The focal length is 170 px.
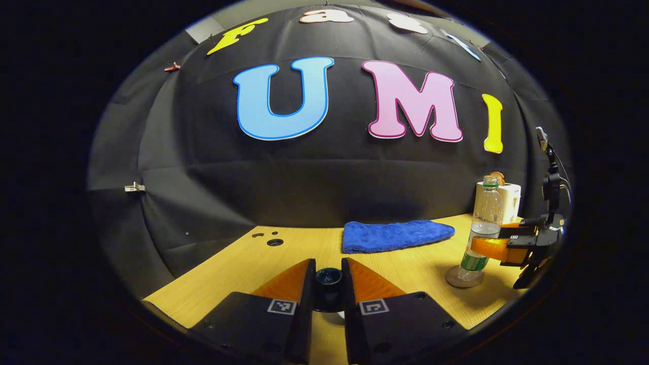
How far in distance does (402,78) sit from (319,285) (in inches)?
23.81

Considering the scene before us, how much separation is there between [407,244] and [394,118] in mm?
425

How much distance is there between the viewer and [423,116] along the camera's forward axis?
1.367 feet

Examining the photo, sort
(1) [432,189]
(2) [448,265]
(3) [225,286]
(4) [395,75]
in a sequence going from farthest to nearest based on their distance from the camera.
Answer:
(1) [432,189]
(4) [395,75]
(2) [448,265]
(3) [225,286]

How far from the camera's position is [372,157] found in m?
0.477

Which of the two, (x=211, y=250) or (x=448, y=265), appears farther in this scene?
(x=211, y=250)

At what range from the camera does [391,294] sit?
76 mm

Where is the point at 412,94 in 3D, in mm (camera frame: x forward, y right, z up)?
(393, 270, 334)

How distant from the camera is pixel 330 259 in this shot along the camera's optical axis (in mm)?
404

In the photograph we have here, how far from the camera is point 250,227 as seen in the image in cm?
64.4

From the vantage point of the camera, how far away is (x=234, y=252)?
1.355ft

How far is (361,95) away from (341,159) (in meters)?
0.239

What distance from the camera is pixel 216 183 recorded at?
1.709 feet

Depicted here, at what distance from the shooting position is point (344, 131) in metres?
0.454

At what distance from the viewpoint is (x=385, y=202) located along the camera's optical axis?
0.533m

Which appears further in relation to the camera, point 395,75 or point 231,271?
point 395,75

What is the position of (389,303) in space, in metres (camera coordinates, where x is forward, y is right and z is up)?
(0.062, 0.034, -0.073)

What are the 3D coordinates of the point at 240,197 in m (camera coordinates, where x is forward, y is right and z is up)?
(0.553, -0.331, -0.051)

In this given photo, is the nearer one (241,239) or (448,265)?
(448,265)

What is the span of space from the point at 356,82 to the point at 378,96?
0.084m

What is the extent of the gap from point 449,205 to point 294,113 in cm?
68.2

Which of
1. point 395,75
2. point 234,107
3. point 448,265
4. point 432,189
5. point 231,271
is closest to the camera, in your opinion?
point 448,265

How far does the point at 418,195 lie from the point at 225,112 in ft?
2.439
